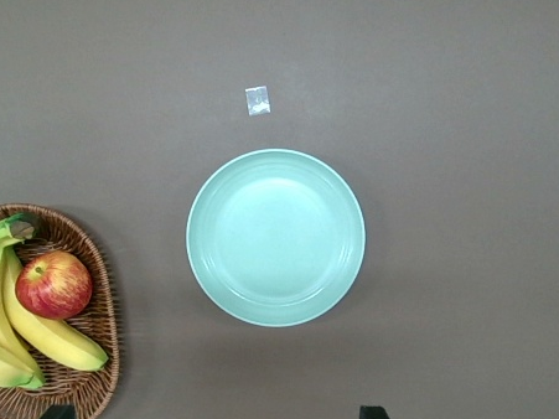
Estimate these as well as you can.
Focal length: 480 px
Could you estimate how far the spot at (170, 242) is from the camera?

55.5 cm.

Is the spot at (527, 311) more distant from the camera than 100 cm? Answer yes or no.

No.

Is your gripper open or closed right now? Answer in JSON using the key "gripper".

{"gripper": "open"}

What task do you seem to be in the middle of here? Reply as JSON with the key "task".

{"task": "probably moving fruit between the basket and the plate"}

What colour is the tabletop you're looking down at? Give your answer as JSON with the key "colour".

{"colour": "grey"}

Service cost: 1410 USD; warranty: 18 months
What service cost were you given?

1410 USD

distance camera the pale green plate at (277, 238)

54.9 cm.

what depth is the brown wicker basket at (91, 257) at

52.7 cm.

